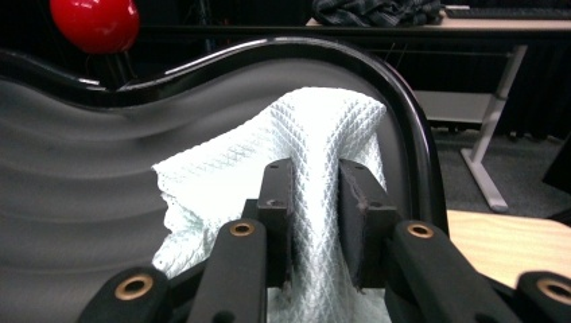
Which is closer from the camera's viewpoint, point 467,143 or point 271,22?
point 271,22

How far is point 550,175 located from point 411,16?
2.913 ft

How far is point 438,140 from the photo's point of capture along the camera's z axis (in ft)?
5.94

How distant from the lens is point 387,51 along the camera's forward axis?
1501 millimetres

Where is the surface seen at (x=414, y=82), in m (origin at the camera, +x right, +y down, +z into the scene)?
(0.686, -0.420, 1.554)

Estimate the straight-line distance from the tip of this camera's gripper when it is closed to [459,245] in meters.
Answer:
0.30

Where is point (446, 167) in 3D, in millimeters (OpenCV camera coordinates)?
(873, 33, 1579)

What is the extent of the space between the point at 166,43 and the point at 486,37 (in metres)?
1.06

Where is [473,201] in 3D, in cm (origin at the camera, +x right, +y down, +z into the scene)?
(87.5, 18.5, 135.4)

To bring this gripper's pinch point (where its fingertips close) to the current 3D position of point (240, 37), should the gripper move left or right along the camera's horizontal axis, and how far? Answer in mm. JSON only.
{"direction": "left", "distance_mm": 154}

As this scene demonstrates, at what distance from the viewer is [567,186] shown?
3.760ft

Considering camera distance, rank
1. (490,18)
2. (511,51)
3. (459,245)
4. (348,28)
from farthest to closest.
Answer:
(511,51), (490,18), (348,28), (459,245)

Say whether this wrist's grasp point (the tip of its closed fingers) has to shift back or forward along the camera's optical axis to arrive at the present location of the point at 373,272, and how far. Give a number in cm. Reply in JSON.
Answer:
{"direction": "back", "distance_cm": 4.1}

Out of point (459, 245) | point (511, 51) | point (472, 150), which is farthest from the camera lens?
point (472, 150)

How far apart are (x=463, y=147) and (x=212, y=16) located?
1603 mm

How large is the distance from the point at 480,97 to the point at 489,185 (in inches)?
16.99

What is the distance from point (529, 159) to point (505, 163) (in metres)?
0.16

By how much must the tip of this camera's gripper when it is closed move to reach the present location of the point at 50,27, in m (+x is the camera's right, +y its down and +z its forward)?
(-0.809, -0.463, 0.878)

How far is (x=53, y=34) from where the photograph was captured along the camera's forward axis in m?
1.00

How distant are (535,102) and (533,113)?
0.231 ft

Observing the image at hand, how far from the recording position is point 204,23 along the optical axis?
1.49 m

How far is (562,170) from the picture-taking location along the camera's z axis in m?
1.14

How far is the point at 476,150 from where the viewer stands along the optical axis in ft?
5.05

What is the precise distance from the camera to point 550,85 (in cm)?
162.0

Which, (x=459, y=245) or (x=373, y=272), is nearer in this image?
(x=373, y=272)

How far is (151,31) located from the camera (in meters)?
1.00
